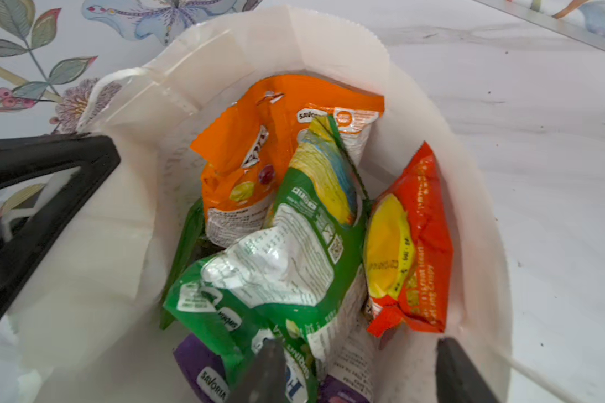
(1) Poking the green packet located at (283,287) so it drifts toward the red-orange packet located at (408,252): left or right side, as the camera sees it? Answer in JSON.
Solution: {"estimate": "left"}
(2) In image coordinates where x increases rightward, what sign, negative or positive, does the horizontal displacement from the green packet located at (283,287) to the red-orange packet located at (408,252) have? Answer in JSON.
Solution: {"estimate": "positive"}
